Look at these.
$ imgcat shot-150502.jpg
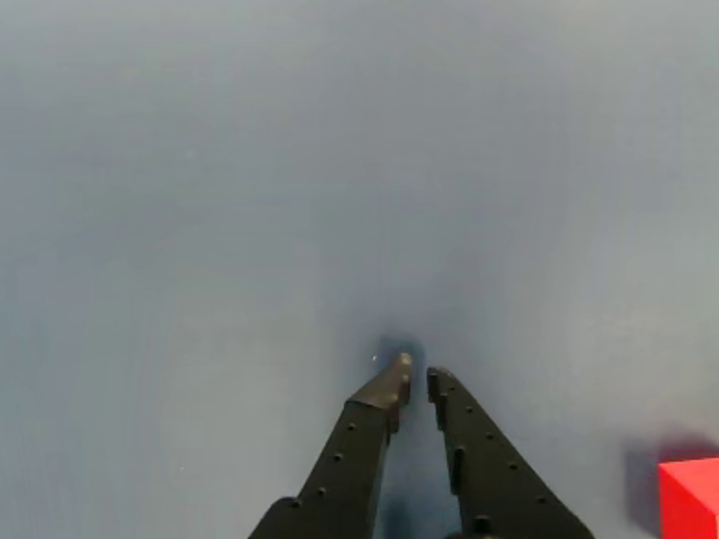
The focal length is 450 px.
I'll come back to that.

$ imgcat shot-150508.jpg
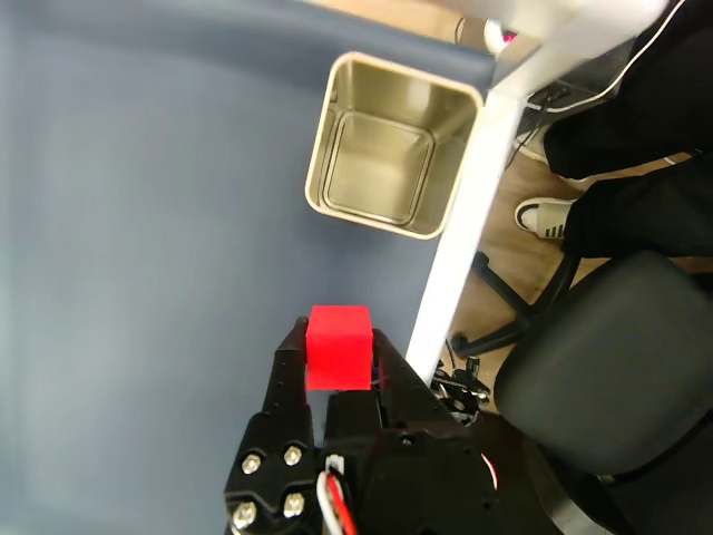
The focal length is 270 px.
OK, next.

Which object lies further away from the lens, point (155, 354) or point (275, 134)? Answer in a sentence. That would be point (155, 354).
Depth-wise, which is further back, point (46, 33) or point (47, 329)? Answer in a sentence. That's point (47, 329).
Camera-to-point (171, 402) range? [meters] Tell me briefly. 0.261 meters, roughly.
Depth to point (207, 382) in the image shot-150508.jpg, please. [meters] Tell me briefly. Looks like 0.258 meters.
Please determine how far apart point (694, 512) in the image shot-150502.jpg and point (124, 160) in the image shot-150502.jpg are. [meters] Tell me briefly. Roughly 0.217 meters in a straight line.
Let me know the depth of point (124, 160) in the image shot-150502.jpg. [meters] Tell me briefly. Estimated at 0.162 meters.
